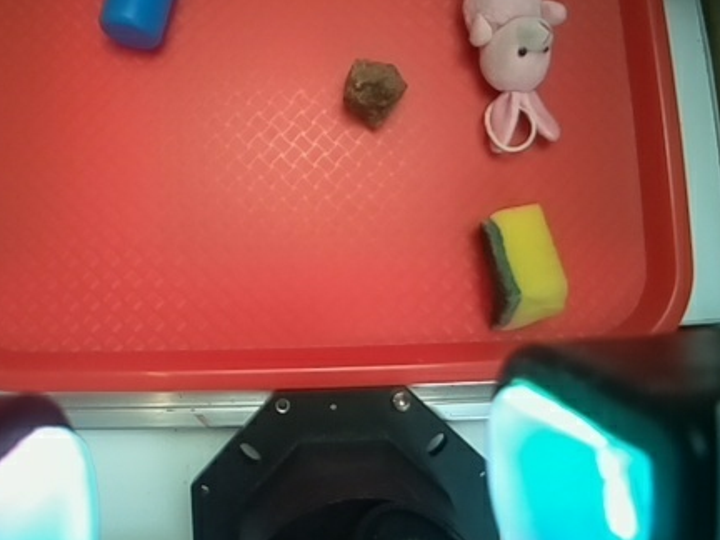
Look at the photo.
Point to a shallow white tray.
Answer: No shallow white tray in view, so I can't say.
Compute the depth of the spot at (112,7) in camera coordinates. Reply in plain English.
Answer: Its depth is about 0.25 m.
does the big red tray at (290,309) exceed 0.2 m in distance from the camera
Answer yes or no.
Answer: Yes
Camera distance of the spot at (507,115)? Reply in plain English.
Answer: 0.29 m.
